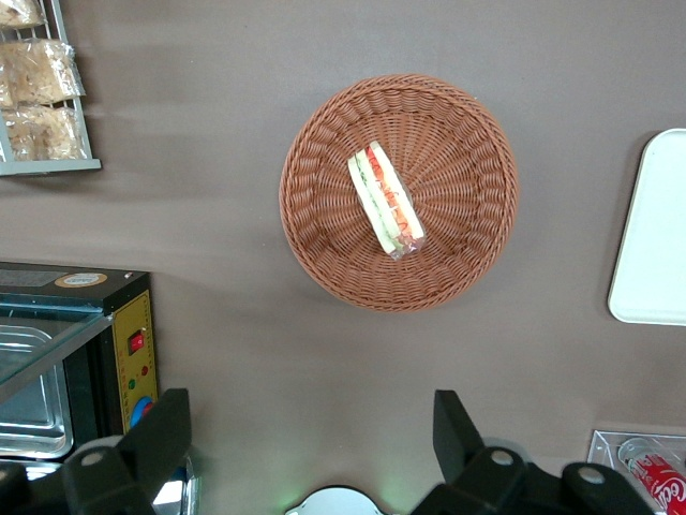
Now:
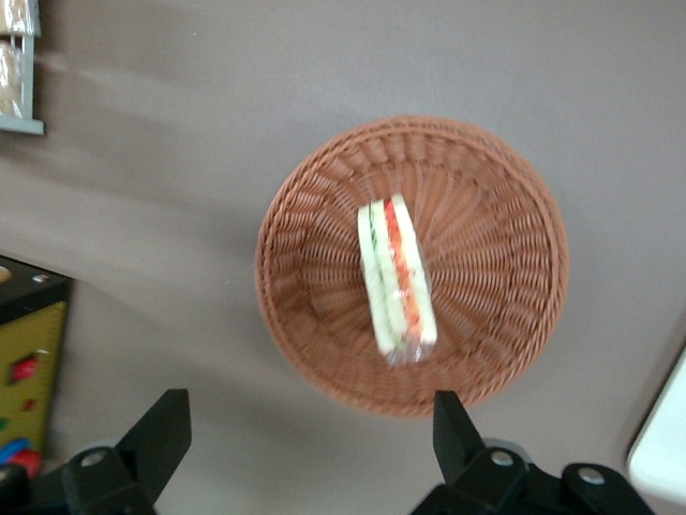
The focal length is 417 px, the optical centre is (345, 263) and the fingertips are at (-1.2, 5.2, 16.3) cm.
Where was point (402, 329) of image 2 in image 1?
[397, 234]
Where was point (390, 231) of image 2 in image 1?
[374, 169]
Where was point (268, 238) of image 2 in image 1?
[286, 199]
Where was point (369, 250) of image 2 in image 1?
[361, 187]
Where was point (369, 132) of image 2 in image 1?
[339, 100]
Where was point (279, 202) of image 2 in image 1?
[287, 169]
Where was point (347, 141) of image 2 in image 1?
[325, 110]
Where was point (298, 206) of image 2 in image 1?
[302, 170]
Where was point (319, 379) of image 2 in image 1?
[351, 296]
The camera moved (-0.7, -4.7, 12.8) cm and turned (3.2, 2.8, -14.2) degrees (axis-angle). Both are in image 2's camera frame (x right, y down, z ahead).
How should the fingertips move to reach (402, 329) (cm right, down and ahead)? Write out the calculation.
In image 1: (397, 234)
Lens distortion: small
With the camera's turn undone = (397, 234) rotated by (-3.2, -2.8, 14.2) degrees = (379, 268)
Shift in y = 268 - 329 = -61 px
Pixels from centre = 268 - 263 = 5 px
Depth = (focal length * move down - pixels from centre * move ahead) / shift = (417 * (-4.7) - 5 * 12.8) / (-61) = (-1959.9 - 64) / (-61) = -2023.9 / (-61) = 33.2 cm
Right of the camera = (x - centre x) * depth / focal length = (402 - 345) * 33.2 / 417 = 4.5 cm
Down from the camera = (y - centre y) * depth / focal length = (329 - 263) * 33.2 / 417 = 5.3 cm
Offset = (right, down, depth) - fingertips = (4.5, 5.3, 33.2) - (-1.2, 5.2, 16.3) = (5.7, 0.1, 16.9) cm
Would closing now pinch that exact spot? no
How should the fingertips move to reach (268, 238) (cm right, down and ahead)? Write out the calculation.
In image 1: (286, 199)
Lens distortion: small
With the camera's turn undone = (286, 199) rotated by (-3.2, -2.8, 14.2) degrees = (280, 207)
Shift in y = 207 - 238 = -31 px
Pixels from centre = 207 - 263 = -56 px
Depth = (focal length * move down - pixels from centre * move ahead) / shift = (417 * (-4.7) - (-56) * 12.8) / (-31) = (-1959.9 - (-716.8)) / (-31) = -1243.1 / (-31) = 40.1 cm
Right of the camera = (x - centre x) * depth / focal length = (268 - 345) * 40.1 / 417 = -7.4 cm
Down from the camera = (y - centre y) * depth / focal length = (238 - 263) * 40.1 / 417 = -2.4 cm
Offset = (right, down, depth) - fingertips = (-7.4, -2.4, 40.1) - (-1.2, 5.2, 16.3) = (-6.2, -7.6, 23.8) cm
Would closing now pinch that exact spot? no
